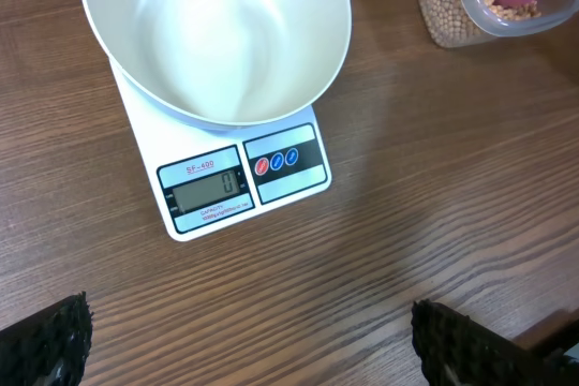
Q: Robot self-check: advance 10 inches in gripper direction; still short of the white scale near (227, 175)? Write 1 for yes and 0 for no.
A: 0
Q: How far is the display near (210, 189) beyond where the jaws currently end, along the gripper axis? (Unit: inches) Roughly is fine.
A: about 7 inches
Q: The display near (210, 189), relative to the gripper: left side or right side?
A: left
Q: Which way is the white scale near (227, 175) from the gripper, left or right?
A: left
